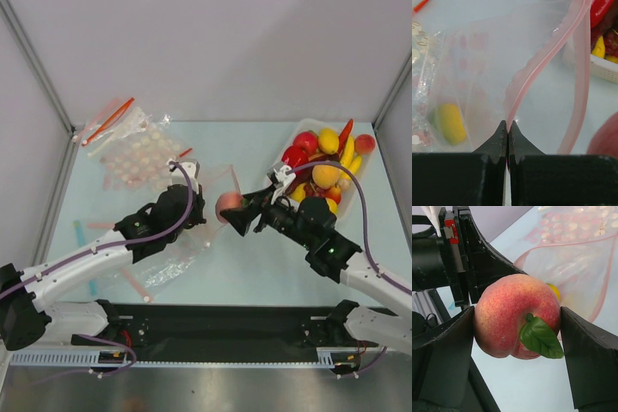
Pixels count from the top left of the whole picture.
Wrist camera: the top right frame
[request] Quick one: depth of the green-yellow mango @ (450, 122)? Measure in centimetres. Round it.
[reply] Approximately 32 cm
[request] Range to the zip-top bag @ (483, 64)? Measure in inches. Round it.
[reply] Approximately 15 in
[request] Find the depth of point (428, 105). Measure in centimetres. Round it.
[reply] Approximately 33 cm
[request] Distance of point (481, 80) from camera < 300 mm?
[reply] No
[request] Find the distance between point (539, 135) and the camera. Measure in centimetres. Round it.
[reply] Approximately 36 cm
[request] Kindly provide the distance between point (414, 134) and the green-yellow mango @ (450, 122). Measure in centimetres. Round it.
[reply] Approximately 7 cm
